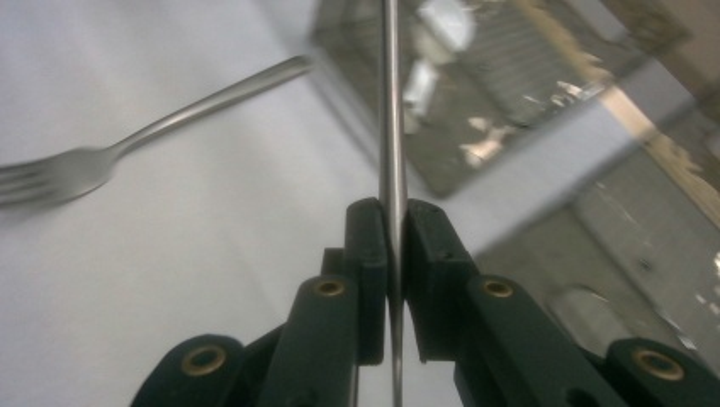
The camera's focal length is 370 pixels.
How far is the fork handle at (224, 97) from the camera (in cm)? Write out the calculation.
Physical span ≈ 12.5 cm
Edges: (113, 148), (308, 60)
Apparent span = √((308 - 113)² + (148 - 60)²) = 214 px
Distance = focal length × physical span / apparent span = 370 × 12.5 / 214 = 21.6 cm
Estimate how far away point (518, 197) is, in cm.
25.5
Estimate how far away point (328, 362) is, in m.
0.05
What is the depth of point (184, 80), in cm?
20.7
